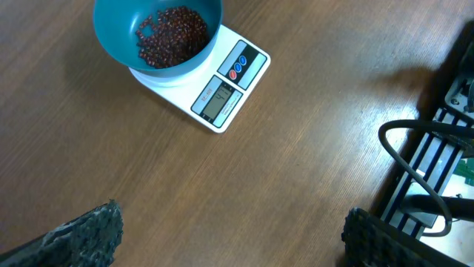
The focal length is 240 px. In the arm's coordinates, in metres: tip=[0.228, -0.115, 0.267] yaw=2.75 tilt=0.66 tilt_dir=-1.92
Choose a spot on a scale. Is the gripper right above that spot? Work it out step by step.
Scale: at (209, 92)
Spot straight below the gripper: (243, 192)
Error right in the picture ≈ -0.052 m
Error up in the picture ≈ 0.152 m
Picture right, in the arm's axes = (cos(yaw), sin(yaw)) = (cos(2.75), sin(2.75)) = (-0.924, 0.382)
Picture up, in the arm's axes = (-sin(yaw), cos(yaw)) = (-0.382, -0.924)
Move = error right × picture right + error up × picture up = -0.052 × (-0.924, 0.382) + 0.152 × (-0.382, -0.924) = (-0.010, -0.160) m
Goal = tip + move = (0.228, -0.115) + (-0.010, -0.160) = (0.218, -0.275) m
Distance to move = √((-0.010)² + (-0.160)²) = 0.160 m
Lined up (within 0.02 m)? 0.160 ≥ 0.02, so no
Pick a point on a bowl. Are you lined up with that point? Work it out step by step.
Bowl: at (119, 14)
Spot straight below the gripper: (243, 192)
Error right in the picture ≈ -0.178 m
Error up in the picture ≈ 0.251 m
Picture right, in the arm's axes = (cos(yaw), sin(yaw)) = (cos(2.75), sin(2.75)) = (-0.924, 0.382)
Picture up, in the arm's axes = (-sin(yaw), cos(yaw)) = (-0.382, -0.924)
Move = error right × picture right + error up × picture up = -0.178 × (-0.924, 0.382) + 0.251 × (-0.382, -0.924) = (0.069, -0.300) m
Goal = tip + move = (0.228, -0.115) + (0.069, -0.300) = (0.297, -0.415) m
Distance to move = √(0.069² + (-0.300)²) = 0.308 m
Lined up (within 0.02 m)? 0.308 ≥ 0.02, so no
